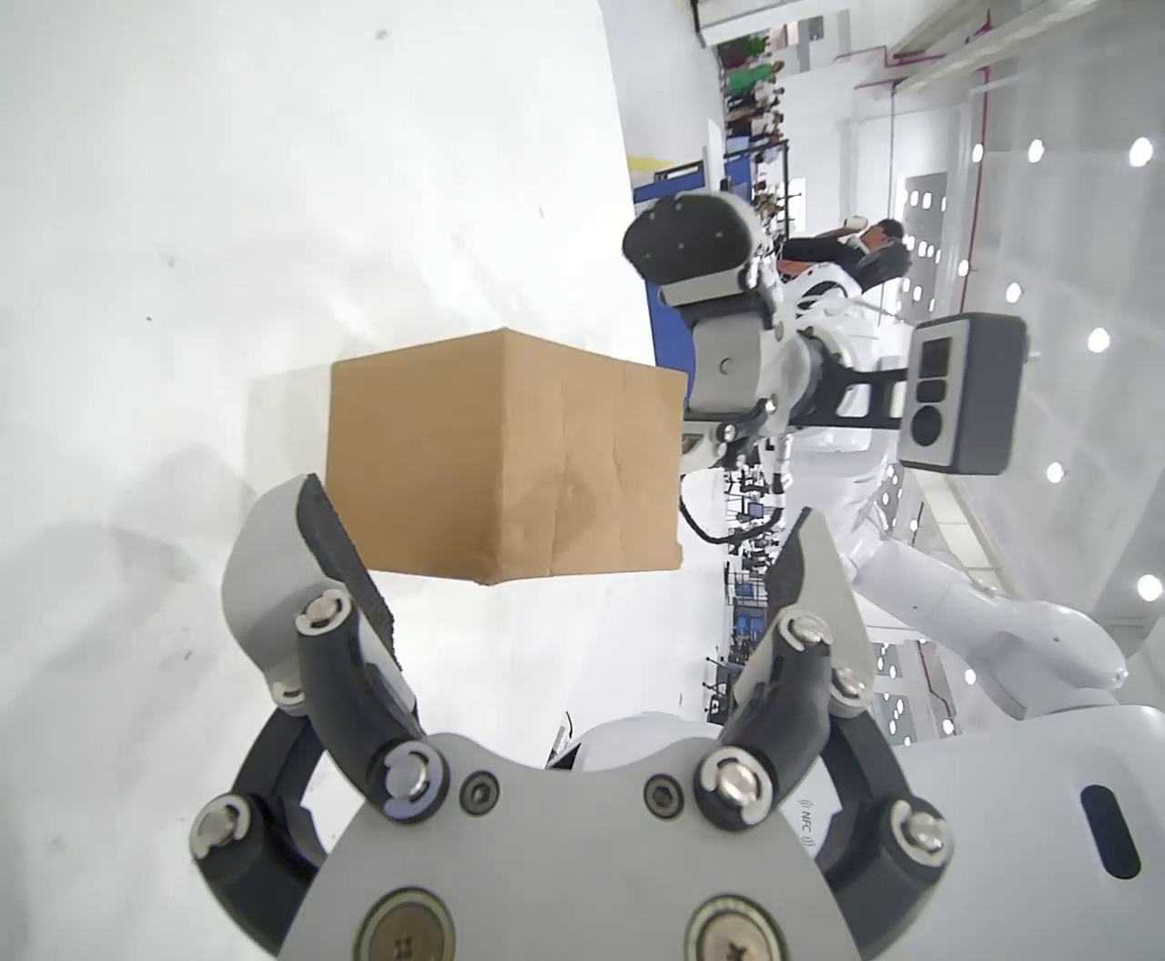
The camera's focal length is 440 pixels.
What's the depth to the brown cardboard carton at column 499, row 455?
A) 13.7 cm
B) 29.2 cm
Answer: A
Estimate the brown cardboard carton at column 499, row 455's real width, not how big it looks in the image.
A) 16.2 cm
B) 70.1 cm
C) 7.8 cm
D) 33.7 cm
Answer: C
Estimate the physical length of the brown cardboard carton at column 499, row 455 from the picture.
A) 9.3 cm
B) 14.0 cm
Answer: B
